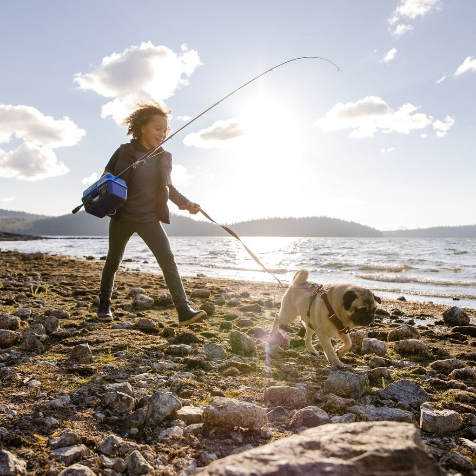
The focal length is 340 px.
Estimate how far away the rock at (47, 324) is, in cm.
473.0
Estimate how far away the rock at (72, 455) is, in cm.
201.4
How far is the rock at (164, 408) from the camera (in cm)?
260.5
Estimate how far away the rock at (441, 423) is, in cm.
261.7
